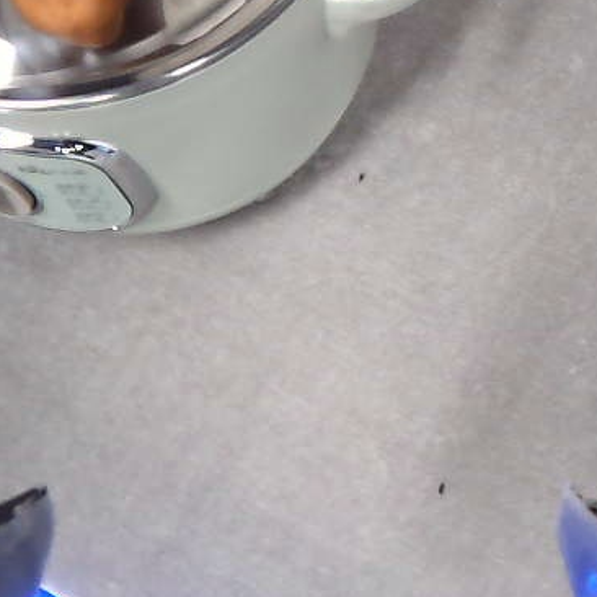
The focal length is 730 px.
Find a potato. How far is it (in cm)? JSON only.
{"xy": [72, 2], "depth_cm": 29.6}
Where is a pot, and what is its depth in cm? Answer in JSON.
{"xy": [229, 141], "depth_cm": 30.3}
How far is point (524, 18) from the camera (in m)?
0.407
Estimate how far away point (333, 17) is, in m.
0.280
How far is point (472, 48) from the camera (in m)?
0.405
